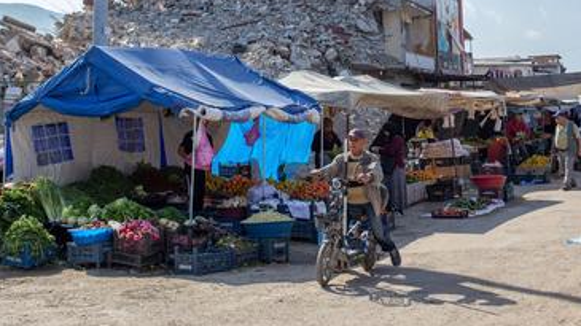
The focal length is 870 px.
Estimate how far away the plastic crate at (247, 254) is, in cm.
1064.1
